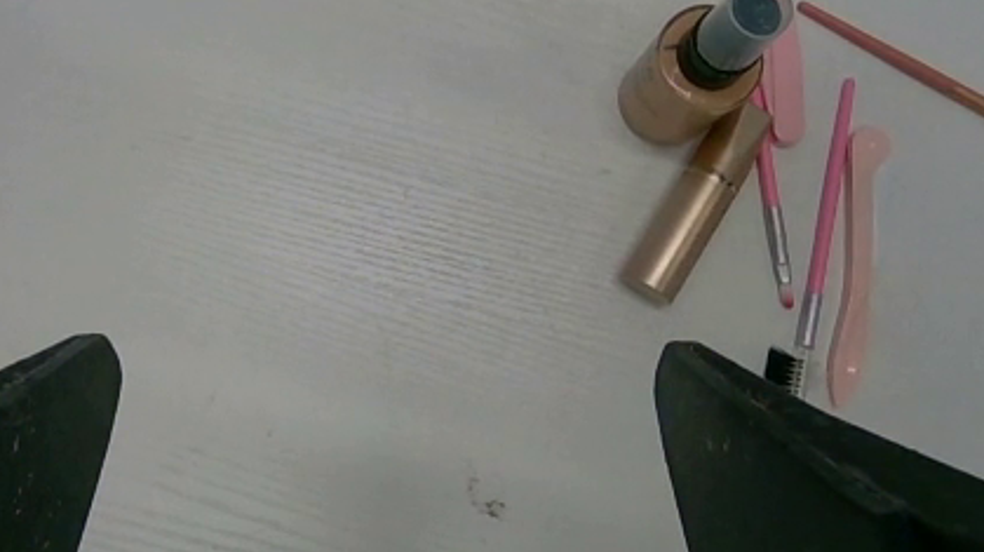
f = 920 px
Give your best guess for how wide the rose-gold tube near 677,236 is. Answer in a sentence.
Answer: Width-wise, the rose-gold tube near 677,236 comes in at 21 millimetres.
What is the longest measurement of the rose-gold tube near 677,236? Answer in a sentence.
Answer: Judging from the image, the rose-gold tube near 677,236 is about 80 millimetres long.
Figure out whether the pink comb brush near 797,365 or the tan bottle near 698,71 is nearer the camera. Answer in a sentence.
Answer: Of the pink comb brush near 797,365 and the tan bottle near 698,71, the one nearer the lens is the tan bottle.
